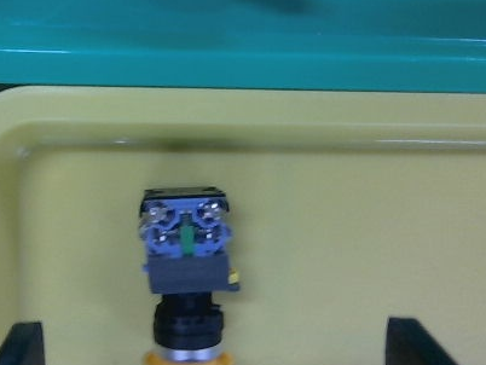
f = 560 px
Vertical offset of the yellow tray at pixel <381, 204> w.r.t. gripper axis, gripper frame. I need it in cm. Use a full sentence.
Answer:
Looking through the wrist camera, the vertical separation between the gripper's forward line and the yellow tray at pixel <381, 204> is 1.7 centimetres up.
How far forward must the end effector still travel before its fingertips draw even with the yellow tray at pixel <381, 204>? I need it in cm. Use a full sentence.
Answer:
The approach-axis offset between the TCP and the yellow tray at pixel <381, 204> is 9.5 centimetres.
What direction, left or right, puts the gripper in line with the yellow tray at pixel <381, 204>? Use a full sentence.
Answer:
To bring the tool in line with the yellow tray at pixel <381, 204>, nudge it right.
